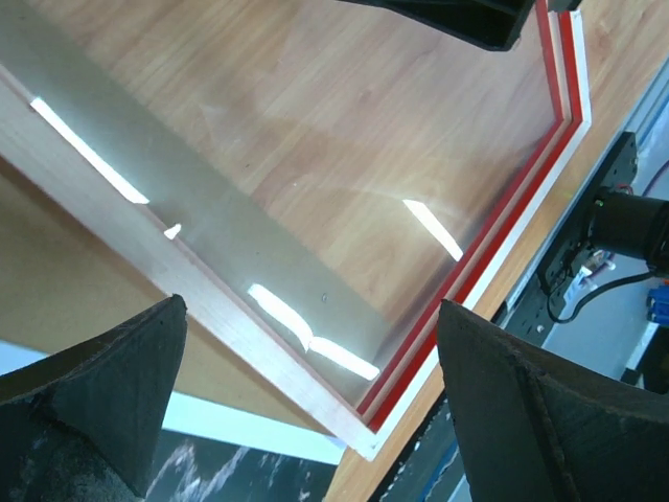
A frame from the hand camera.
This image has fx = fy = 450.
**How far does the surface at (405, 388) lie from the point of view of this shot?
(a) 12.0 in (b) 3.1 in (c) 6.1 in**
a

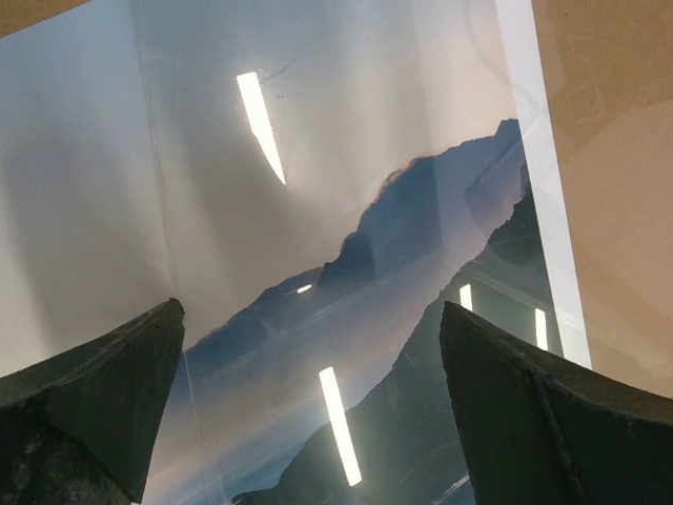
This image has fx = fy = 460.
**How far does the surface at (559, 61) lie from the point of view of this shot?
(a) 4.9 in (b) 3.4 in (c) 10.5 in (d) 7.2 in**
d

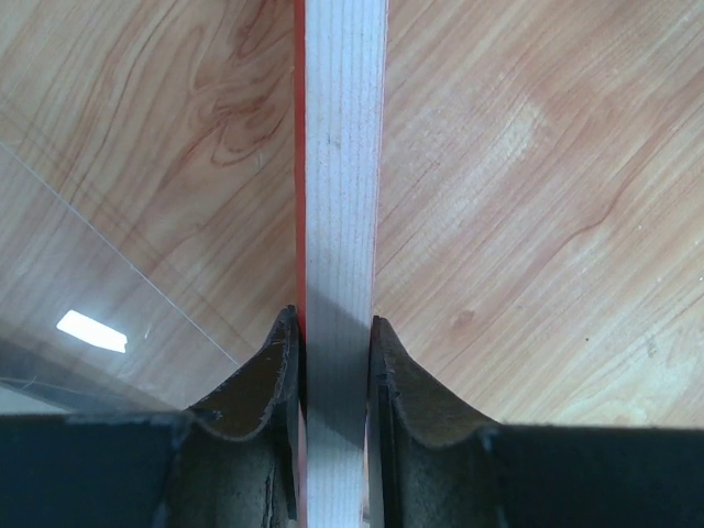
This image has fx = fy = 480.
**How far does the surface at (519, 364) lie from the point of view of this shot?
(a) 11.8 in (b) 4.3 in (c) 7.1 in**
c

